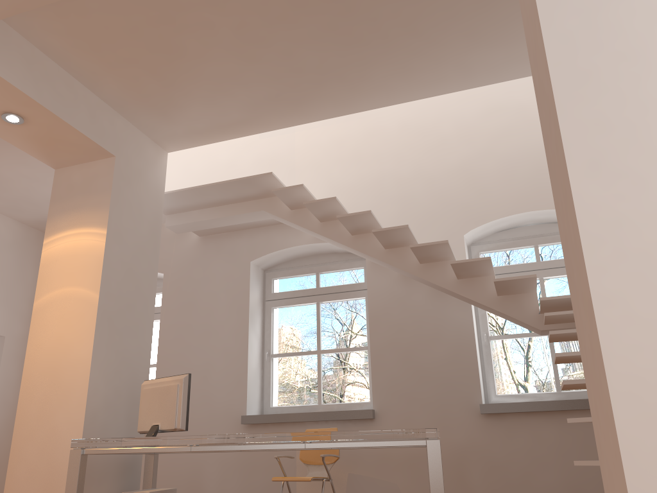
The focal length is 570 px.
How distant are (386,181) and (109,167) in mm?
2742

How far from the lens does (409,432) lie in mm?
3216

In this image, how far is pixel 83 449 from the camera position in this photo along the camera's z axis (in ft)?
11.6

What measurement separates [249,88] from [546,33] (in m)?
3.34

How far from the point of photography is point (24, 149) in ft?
15.0

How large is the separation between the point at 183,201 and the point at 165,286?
1.32 metres

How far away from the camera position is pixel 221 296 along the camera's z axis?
6.20m

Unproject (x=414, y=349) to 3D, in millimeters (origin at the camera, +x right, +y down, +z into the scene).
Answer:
(803, 965, 5331)

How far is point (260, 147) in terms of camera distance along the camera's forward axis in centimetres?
668

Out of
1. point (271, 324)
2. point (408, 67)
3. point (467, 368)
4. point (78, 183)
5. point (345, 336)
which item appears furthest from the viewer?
point (345, 336)

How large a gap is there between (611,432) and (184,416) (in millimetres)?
3073

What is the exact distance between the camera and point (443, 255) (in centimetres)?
468

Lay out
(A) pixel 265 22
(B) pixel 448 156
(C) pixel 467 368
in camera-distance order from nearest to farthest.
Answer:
(A) pixel 265 22 → (C) pixel 467 368 → (B) pixel 448 156

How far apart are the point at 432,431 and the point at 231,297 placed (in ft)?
11.2

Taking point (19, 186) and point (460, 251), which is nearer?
point (460, 251)

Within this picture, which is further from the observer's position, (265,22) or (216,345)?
(216,345)

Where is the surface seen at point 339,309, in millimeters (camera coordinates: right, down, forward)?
(157, 875, 7959)

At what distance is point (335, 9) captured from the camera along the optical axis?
12.4 ft

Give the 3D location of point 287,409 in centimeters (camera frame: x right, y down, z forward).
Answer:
(-43, 169, 590)

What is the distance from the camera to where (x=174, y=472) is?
5.73m

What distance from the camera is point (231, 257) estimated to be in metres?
6.33

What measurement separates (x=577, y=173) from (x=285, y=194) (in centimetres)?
391

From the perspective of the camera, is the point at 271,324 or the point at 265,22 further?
the point at 271,324
